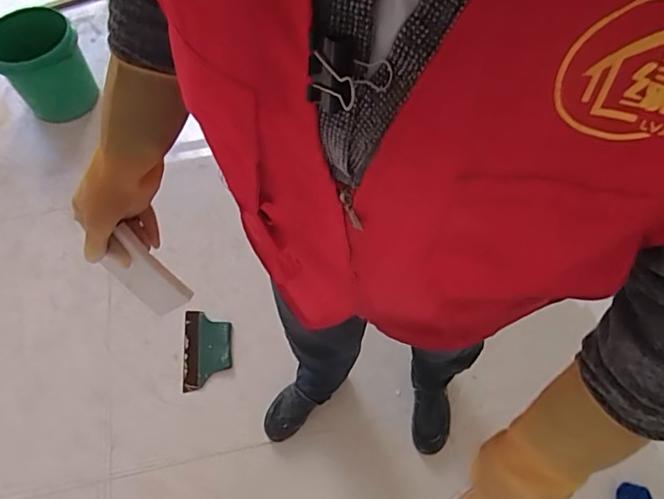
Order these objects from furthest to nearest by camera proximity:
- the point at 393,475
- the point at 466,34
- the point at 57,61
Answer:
1. the point at 57,61
2. the point at 393,475
3. the point at 466,34

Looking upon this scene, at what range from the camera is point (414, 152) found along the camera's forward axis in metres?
0.234

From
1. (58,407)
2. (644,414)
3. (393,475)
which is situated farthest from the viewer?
(58,407)

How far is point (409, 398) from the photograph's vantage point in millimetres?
1300

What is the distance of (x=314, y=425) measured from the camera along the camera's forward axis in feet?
4.234

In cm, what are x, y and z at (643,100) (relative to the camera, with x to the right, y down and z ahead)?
(11.9, -5.7, 19.7)

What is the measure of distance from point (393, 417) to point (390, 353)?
0.164 meters

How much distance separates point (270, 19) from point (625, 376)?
327mm

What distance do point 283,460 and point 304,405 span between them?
0.138 meters

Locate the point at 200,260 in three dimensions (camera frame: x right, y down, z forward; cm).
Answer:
(-38.2, 3.2, 150.5)

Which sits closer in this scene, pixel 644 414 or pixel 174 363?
pixel 644 414

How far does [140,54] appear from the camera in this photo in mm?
462

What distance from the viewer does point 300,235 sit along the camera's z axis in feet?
1.397

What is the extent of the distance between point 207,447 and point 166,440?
0.108 m

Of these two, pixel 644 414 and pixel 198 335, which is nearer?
pixel 644 414

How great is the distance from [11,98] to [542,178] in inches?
85.38

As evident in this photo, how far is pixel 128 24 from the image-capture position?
1.466 feet

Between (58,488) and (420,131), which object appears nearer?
(420,131)

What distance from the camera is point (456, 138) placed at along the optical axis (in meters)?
0.223

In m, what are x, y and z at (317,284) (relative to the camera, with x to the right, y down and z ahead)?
(-0.015, 0.036, 0.539)

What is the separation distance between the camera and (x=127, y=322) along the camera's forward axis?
4.675 ft

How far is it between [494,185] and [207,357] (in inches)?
48.87

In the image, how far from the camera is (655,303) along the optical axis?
13.20 inches
